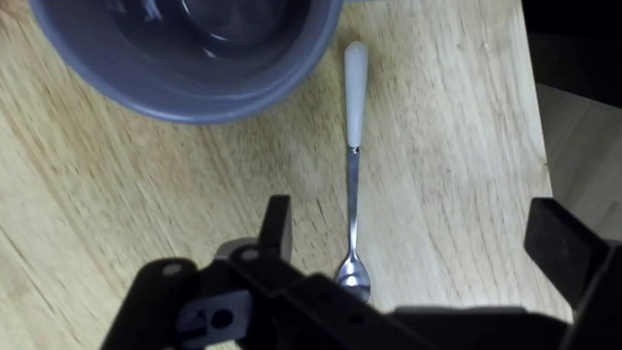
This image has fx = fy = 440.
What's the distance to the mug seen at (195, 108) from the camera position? Approx. 135 millimetres
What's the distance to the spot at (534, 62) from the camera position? Approx. 613 millimetres
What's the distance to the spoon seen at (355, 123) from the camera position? Approx. 259 millimetres
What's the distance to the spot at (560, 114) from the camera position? Approx. 997 millimetres
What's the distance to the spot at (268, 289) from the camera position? Approx. 101 millimetres
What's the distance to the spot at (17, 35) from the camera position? Approx. 240 millimetres
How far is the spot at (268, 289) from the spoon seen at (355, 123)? Approx. 172 millimetres
